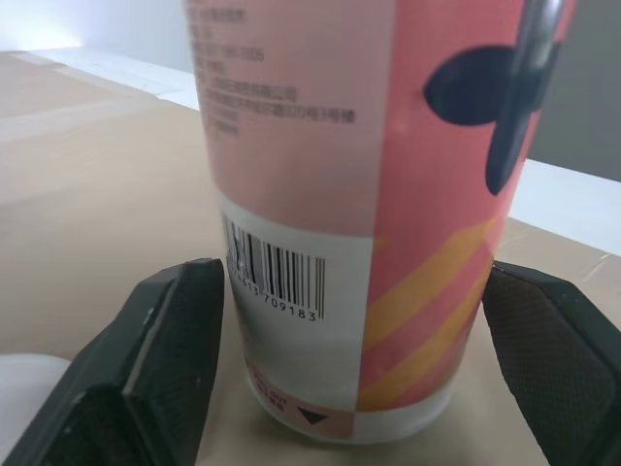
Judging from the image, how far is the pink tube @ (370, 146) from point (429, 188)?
1.1 cm
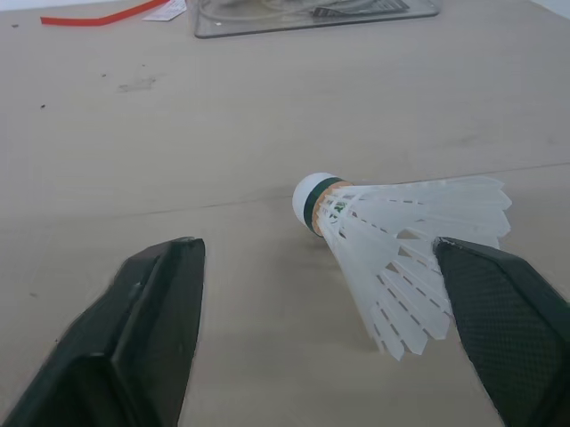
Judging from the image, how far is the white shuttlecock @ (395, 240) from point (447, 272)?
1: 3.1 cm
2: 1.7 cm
1
